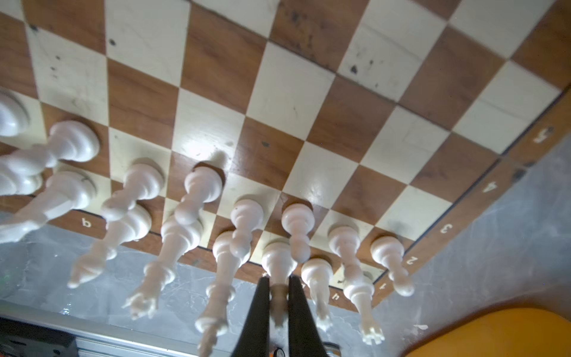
Find the depth of the board at pixel column 278, row 92. Answer: about 7.4 cm
the depth at the point at column 375, row 147? Answer: about 8.3 cm
Based on this photo, what's the distance between the point at column 229, row 28 and the board at pixel column 278, row 92? Answer: about 2.4 cm
